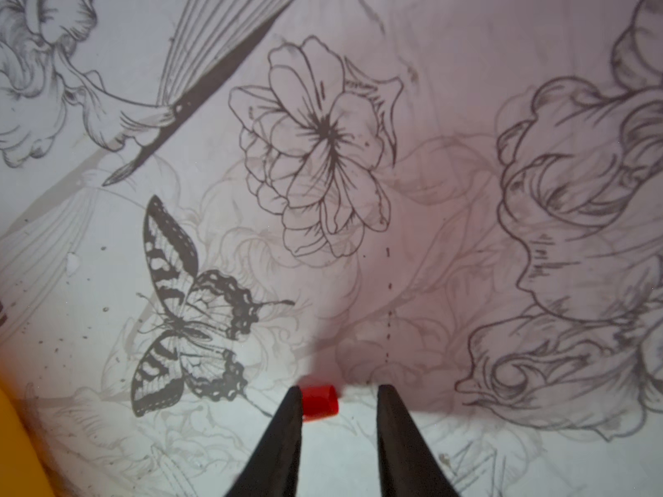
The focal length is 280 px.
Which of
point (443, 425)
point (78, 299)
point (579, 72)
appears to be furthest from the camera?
point (78, 299)

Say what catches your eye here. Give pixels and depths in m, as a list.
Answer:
- red sleeve [320,402]: 0.101 m

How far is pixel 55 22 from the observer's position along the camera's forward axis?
10.6 centimetres

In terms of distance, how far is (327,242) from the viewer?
0.311ft

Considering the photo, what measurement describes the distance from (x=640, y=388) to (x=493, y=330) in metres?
0.043

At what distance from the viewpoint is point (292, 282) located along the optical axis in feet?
0.328

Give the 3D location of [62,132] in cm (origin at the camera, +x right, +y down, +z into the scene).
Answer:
(-10.6, -4.3, 11.3)

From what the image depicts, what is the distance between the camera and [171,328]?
4.57 inches

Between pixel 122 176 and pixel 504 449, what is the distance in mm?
165

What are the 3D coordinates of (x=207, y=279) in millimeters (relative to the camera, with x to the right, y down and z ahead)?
(-47, 11, 108)

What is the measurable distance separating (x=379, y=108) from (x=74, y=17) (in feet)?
0.382

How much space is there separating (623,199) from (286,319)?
10.8 centimetres

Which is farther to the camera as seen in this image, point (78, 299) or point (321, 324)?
point (78, 299)

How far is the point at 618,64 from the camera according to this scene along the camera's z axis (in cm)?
6.9

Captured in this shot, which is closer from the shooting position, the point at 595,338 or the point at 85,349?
the point at 595,338

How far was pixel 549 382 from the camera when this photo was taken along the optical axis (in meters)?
0.085

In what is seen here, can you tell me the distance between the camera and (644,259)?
0.245 feet

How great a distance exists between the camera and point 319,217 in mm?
94
